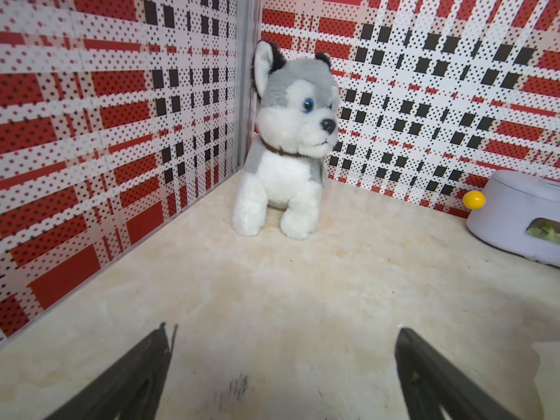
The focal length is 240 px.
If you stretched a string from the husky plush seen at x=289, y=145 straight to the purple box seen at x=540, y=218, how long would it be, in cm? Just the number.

40.2

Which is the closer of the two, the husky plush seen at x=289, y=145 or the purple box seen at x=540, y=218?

husky plush

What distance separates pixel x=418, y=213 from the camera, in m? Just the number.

0.477

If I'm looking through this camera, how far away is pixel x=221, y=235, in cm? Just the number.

33.8

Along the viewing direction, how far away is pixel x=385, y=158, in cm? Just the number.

52.2

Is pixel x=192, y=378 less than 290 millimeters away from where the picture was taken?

yep

